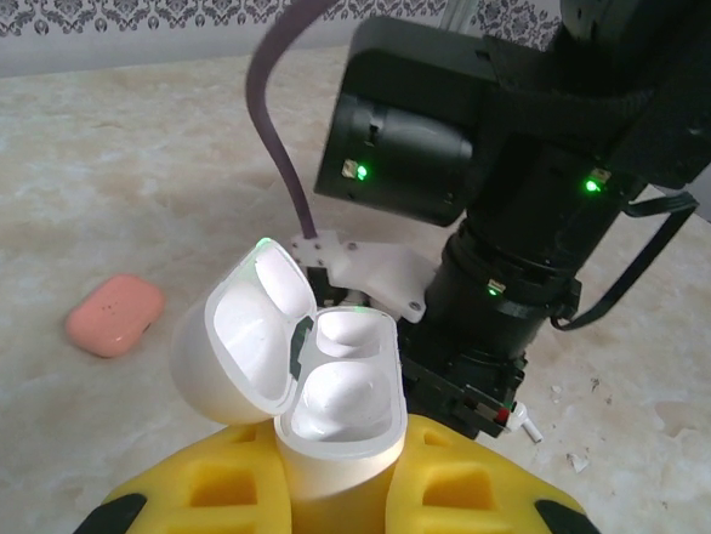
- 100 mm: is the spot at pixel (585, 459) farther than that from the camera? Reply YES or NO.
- YES.
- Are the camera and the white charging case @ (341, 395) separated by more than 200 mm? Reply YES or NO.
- NO.
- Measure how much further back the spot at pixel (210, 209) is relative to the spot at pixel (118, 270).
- 70 mm.
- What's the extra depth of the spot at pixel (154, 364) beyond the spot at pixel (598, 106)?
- 154 mm.
